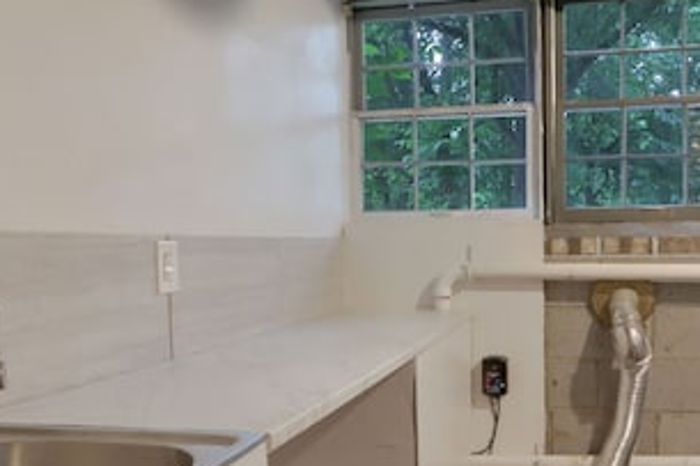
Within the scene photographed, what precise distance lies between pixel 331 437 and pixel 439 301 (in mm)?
848

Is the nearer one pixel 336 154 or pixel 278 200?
pixel 278 200

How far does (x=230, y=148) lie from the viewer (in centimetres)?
196

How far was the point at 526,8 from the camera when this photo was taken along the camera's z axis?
2.60 meters

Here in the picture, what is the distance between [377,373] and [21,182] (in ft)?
2.49

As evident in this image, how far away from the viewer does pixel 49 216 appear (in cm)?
137

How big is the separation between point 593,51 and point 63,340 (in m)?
2.15

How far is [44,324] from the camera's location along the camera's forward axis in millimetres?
1318

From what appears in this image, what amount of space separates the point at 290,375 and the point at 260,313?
0.69 metres

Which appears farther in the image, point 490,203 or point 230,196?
point 490,203

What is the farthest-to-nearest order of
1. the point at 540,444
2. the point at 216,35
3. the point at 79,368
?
the point at 540,444
the point at 216,35
the point at 79,368

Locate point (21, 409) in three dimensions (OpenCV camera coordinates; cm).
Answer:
(-55, 31, 122)

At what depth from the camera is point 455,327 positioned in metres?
2.17

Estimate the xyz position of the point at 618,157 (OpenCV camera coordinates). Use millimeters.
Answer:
(1071, -302, 2514)

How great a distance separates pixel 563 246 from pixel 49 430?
1.93m

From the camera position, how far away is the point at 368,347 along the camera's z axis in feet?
5.47

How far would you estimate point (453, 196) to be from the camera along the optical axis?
2.71m

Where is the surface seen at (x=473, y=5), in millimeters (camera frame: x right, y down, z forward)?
(515, -916, 2684)

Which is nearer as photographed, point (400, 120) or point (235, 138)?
point (235, 138)

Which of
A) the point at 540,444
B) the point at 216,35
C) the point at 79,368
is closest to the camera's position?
the point at 79,368

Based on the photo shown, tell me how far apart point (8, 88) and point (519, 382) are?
1909mm

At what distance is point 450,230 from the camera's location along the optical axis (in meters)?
2.55

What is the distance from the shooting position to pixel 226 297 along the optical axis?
1.87 metres
